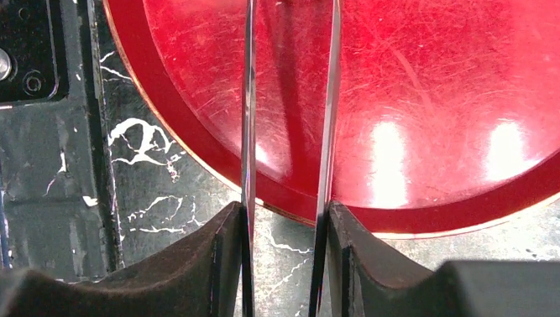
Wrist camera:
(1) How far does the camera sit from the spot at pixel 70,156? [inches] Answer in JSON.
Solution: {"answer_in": 9}
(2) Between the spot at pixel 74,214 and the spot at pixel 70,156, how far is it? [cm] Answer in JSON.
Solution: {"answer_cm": 3}
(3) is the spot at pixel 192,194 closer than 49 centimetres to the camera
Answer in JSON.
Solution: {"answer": true}
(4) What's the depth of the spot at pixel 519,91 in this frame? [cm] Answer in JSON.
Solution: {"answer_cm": 19}
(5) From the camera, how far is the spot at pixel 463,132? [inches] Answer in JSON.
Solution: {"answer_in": 7}
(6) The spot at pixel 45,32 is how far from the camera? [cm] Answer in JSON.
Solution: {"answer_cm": 22}
